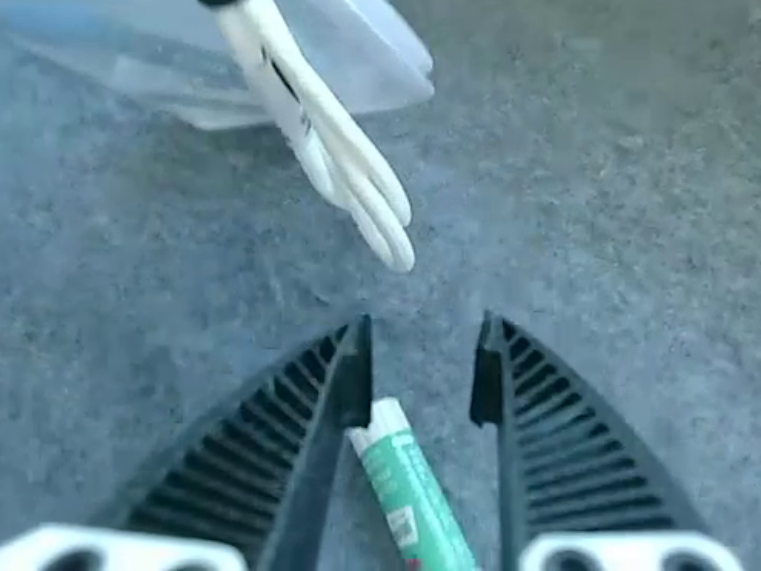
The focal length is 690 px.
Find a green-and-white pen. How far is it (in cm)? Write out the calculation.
Pixel: (412, 499)
Endpoints: (380, 507), (437, 480)
Apparent size = sqrt((437 - 380)^2 + (507 - 480)^2) = 63 px
Real size ≈ 2.0 cm
Depth = focal length * real size / apparent size = 690 * 2.0 / 63 = 21.9 cm
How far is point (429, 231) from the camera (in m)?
0.29
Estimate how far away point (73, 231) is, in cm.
28.6
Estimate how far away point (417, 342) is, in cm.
26.3
